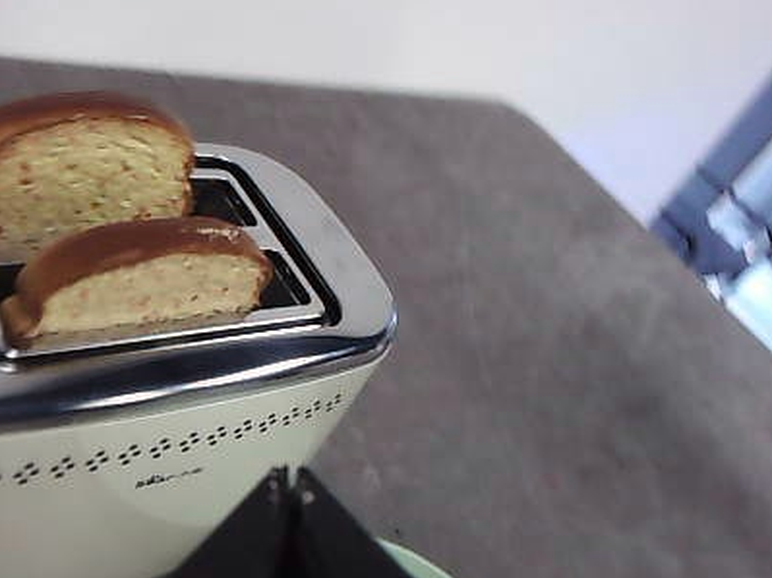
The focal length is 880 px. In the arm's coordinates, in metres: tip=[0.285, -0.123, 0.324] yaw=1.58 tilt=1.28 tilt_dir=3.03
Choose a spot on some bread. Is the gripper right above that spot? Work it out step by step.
Bread: at (142, 279)
Spot straight below the gripper: below the image
Gap right in the image ≈ -0.018 m
Gap up in the image ≈ 0.174 m
Image right, in the arm's axes = (cos(yaw), sin(yaw)) = (cos(1.58), sin(1.58)) = (-0.009, 1.000)
Image up, in the arm's axes = (-sin(yaw), cos(yaw)) = (-1.000, -0.009)
Move = gap right · image right + gap up · image up = -0.018 · (-0.009, 1.000) + 0.174 · (-1.000, -0.009) = (-0.174, -0.020) m
Goal = tip + move = (0.285, -0.123) + (-0.174, -0.020) = (0.111, -0.143) m
Distance to move = √((-0.174)² + (-0.020)²) = 0.175 m
Lined up (within 0.02 m)? 0.175 ≥ 0.02, so no
